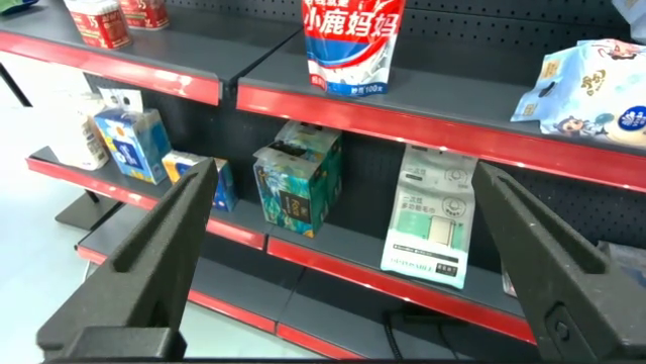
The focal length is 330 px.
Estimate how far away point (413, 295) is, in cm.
68.9
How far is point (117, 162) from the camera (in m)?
0.85
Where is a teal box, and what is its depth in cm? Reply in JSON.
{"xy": [290, 180], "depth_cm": 66.0}
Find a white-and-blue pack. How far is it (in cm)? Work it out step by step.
Pixel: (586, 102)
Opposite edges: (577, 137), (591, 41)
Apparent size = sqrt((591 - 577)**2 + (137 - 41)**2) = 97 px
Physical size ~ 10.6 cm
Distance = focal length * physical size / apparent size = 330 * 10.6 / 97 = 36.1 cm
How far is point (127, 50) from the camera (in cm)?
58.0
